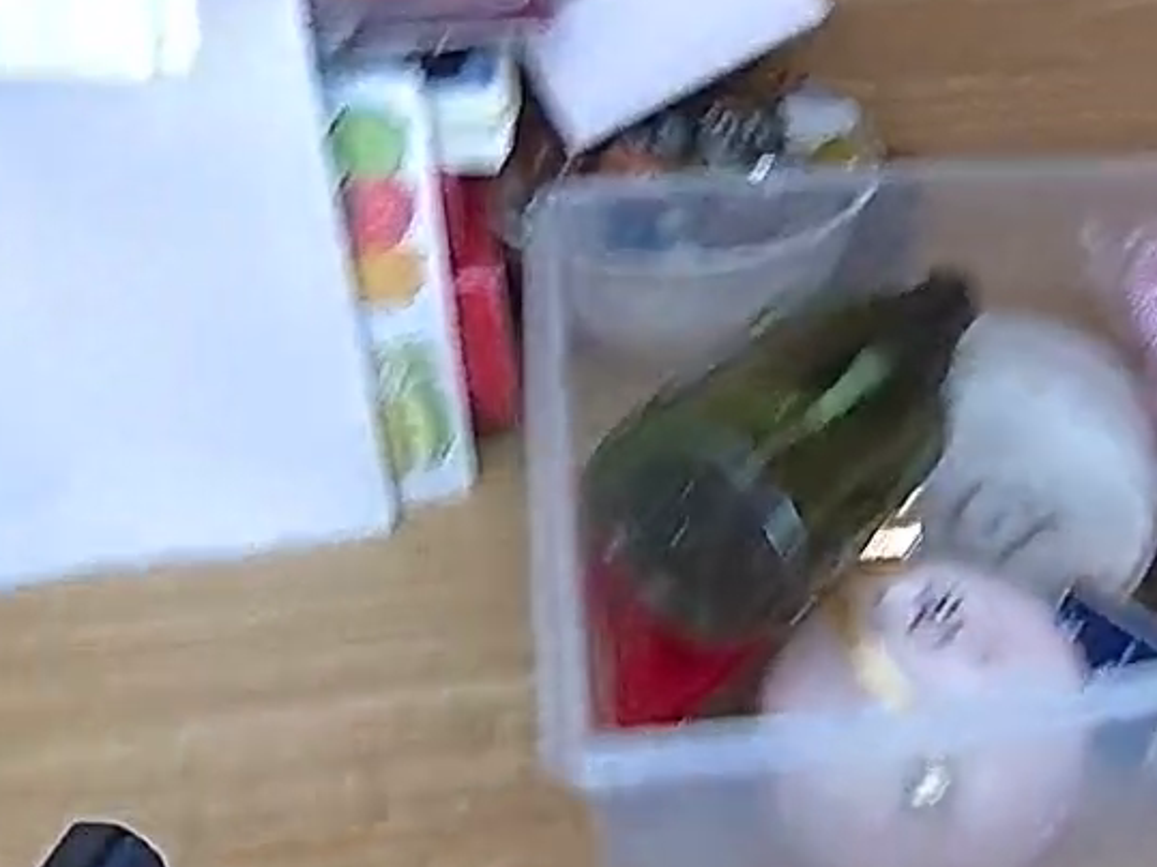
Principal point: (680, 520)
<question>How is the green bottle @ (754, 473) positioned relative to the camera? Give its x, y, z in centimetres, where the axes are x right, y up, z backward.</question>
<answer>[1.0, 0.0, -19.0]</answer>
